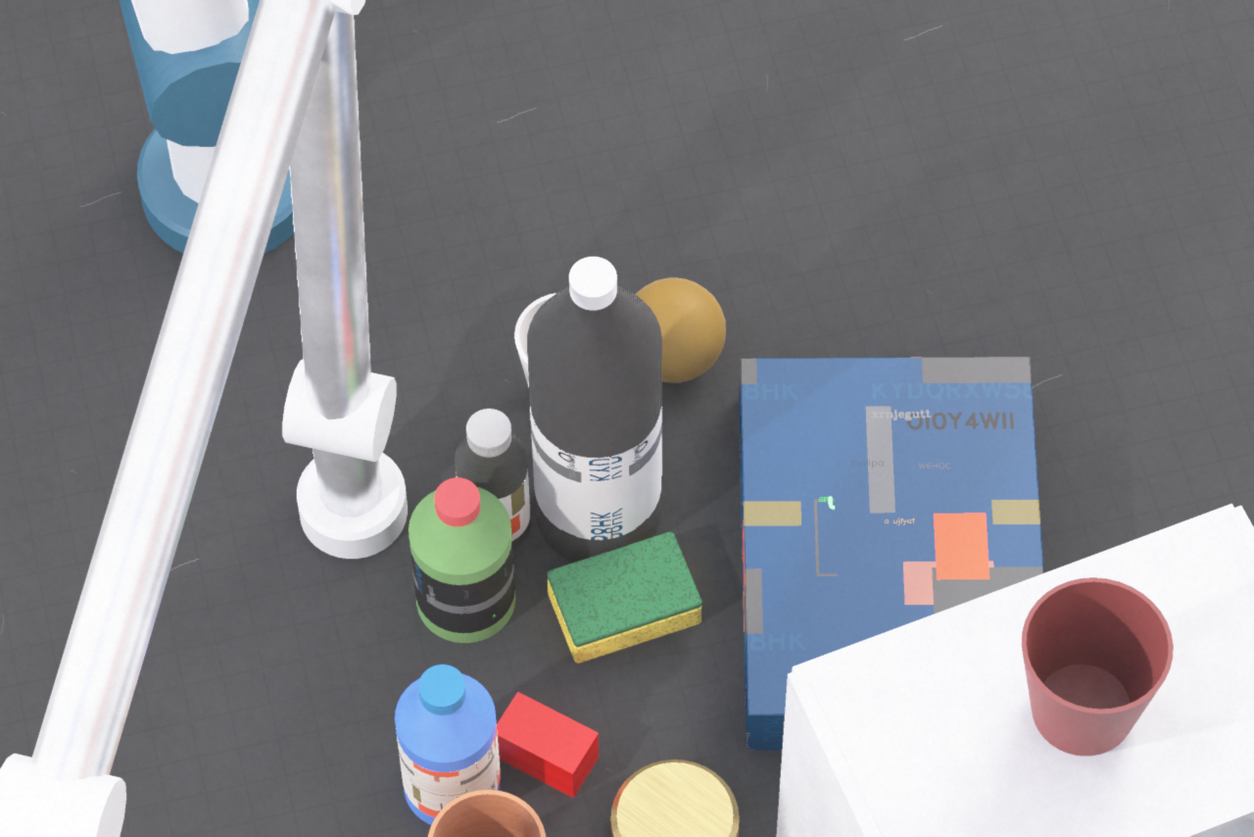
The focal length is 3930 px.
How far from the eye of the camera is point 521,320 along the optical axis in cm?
273.3

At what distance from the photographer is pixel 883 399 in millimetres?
2735

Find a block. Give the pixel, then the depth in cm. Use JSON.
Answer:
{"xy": [547, 744], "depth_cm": 262.5}

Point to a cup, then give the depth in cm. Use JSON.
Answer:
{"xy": [1093, 663], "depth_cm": 235.7}

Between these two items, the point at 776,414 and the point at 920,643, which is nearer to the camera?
the point at 920,643

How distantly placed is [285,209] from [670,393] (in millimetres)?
310

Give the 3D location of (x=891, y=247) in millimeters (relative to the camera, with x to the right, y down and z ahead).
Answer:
(192, -124, 2864)

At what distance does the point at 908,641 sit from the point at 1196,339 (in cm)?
54.5

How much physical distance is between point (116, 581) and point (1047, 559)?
2.634 feet

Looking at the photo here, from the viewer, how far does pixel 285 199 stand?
112.02 inches

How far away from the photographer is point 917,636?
2.375m

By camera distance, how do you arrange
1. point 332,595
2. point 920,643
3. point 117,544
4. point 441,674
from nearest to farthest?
point 117,544, point 920,643, point 441,674, point 332,595

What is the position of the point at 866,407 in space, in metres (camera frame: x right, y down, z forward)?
(0.166, -0.008, 2.732)

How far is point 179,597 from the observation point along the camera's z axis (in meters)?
2.725

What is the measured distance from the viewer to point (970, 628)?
2377 millimetres

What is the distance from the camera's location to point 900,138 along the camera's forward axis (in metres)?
2.911

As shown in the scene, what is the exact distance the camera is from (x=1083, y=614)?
2320 millimetres

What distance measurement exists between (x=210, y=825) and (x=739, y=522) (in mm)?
425

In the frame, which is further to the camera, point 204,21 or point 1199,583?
point 204,21
